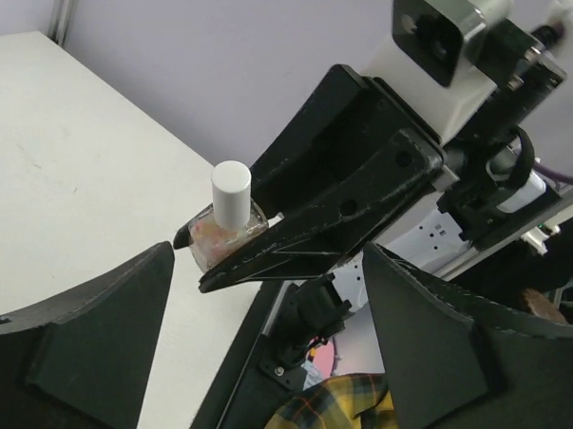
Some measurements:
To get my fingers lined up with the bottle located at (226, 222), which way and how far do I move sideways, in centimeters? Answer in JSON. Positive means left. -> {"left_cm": 1.8}
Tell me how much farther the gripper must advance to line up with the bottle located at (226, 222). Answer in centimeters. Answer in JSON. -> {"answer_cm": 1.6}
